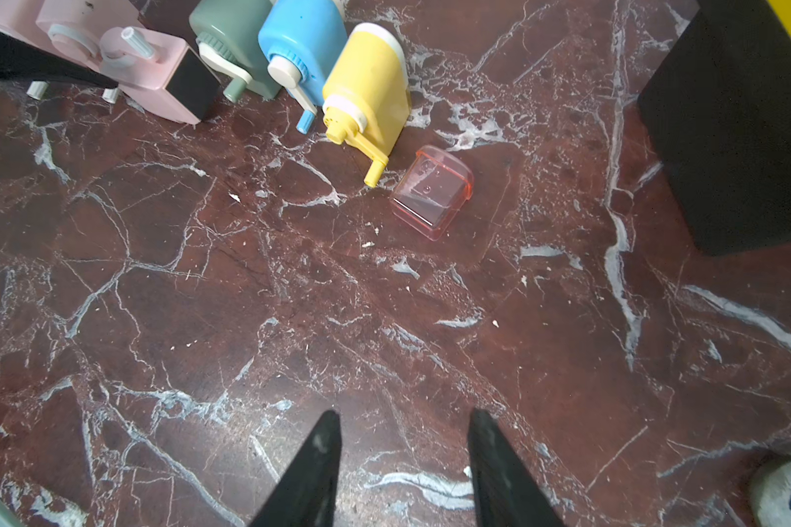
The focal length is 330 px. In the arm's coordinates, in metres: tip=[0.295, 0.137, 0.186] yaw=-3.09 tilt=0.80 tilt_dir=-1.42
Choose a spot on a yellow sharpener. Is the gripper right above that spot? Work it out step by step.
Yellow sharpener: at (366, 109)
Going straight down, the gripper lands at: (426, 386)
Gap right in the image ≈ -0.041 m
Gap up in the image ≈ 0.183 m
Image right, in the arm's axes = (cos(yaw), sin(yaw)) = (cos(-3.09), sin(-3.09)) = (-0.999, -0.052)
Image up, in the arm's axes = (-sin(yaw), cos(yaw)) = (0.052, -0.999)
Move = gap right * image right + gap up * image up = -0.041 * (-0.999, -0.052) + 0.183 * (0.052, -0.999) = (0.050, -0.181) m
Target = tip + move = (0.295, 0.137) + (0.050, -0.181) = (0.345, -0.044) m
Length of the move = sqrt(0.050^2 + (-0.181)^2) = 0.188 m
Lined up (within 0.02 m)? 0.188 >= 0.02, so no
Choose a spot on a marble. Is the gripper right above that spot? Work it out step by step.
Marble: at (185, 287)
Going straight down, the gripper lands at: (426, 386)
Gap right in the image ≈ -0.222 m
Gap up in the image ≈ 0.075 m
Image right, in the arm's axes = (cos(yaw), sin(yaw)) = (cos(-3.09), sin(-3.09)) = (-0.999, -0.052)
Image up, in the arm's axes = (-sin(yaw), cos(yaw)) = (0.052, -0.999)
Move = gap right * image right + gap up * image up = -0.222 * (-0.999, -0.052) + 0.075 * (0.052, -0.999) = (0.226, -0.063) m
Target = tip + move = (0.295, 0.137) + (0.226, -0.063) = (0.521, 0.074) m
Length of the move = sqrt(0.226^2 + (-0.063)^2) = 0.235 m
Lined up (within 0.02 m)? 0.235 >= 0.02, so no
